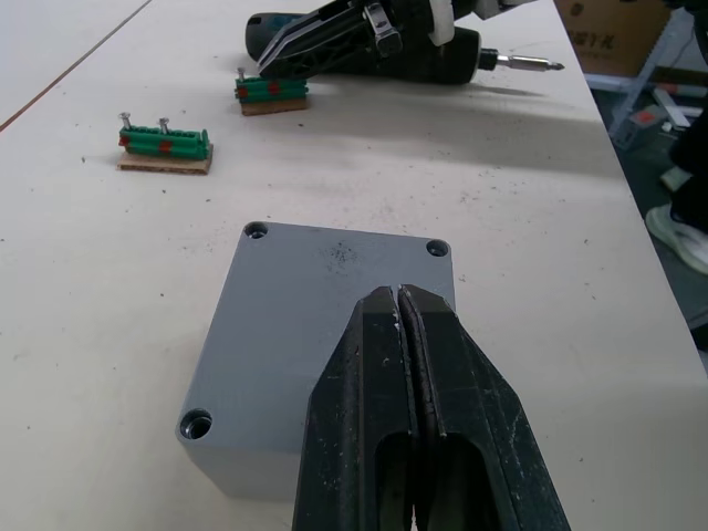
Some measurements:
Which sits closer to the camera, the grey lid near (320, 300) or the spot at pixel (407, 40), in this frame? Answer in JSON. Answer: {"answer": "grey lid near (320, 300)"}
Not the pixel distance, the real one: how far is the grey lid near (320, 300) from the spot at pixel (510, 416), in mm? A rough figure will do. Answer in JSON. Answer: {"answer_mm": 74}
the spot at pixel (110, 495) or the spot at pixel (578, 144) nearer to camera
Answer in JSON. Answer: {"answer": "spot at pixel (110, 495)"}
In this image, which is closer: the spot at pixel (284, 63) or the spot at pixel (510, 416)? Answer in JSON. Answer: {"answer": "spot at pixel (510, 416)"}
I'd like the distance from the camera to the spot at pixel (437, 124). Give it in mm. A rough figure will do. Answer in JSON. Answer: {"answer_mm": 293}
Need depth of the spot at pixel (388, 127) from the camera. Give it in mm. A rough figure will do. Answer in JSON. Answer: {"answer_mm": 285}
